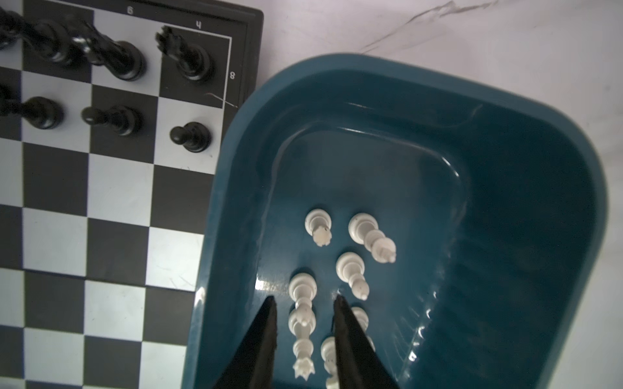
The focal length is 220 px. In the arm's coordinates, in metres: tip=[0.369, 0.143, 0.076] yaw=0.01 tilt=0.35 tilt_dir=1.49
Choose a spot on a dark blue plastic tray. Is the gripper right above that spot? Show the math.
Dark blue plastic tray: pixel (522, 202)
Spot straight below the gripper: (298, 249)
Error right in the image ≈ 0.120 m
Error up in the image ≈ 0.038 m
Image right, in the arm's axes = (cos(yaw), sin(yaw)) = (cos(0.01), sin(0.01)) = (1.000, 0.010)
Image up, in the arm's axes = (-sin(yaw), cos(yaw)) = (-0.010, 1.000)
Move = error right × image right + error up × image up = 0.120 × (1.000, 0.010) + 0.038 × (-0.010, 1.000) = (0.120, 0.039) m
New position = tip + move = (0.369, 0.143) + (0.120, 0.039) = (0.489, 0.182) m
Length of the move = √(0.120² + 0.039²) = 0.126 m
Lined up (within 0.02 m)? 0.126 ≥ 0.02, so no
